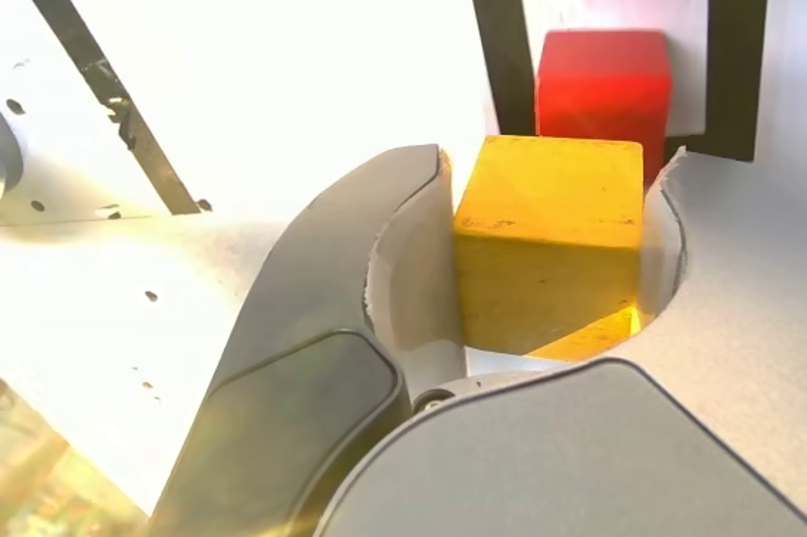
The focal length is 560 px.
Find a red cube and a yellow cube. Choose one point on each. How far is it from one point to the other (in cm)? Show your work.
Red cube: at (606, 86), depth ≈ 16.3 cm
Yellow cube: at (549, 237), depth ≈ 11.5 cm
Gap across the image ≈ 4.8 cm
Depth gap = 16.3 − 11.5 = 4.8 cm
Straight-line distance = √(gap across the image² + depth gap²) = √(4.8² + 4.8²) = 6.8 cm
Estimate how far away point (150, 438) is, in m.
0.485
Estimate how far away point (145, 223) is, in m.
0.314
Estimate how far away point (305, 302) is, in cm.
8.1
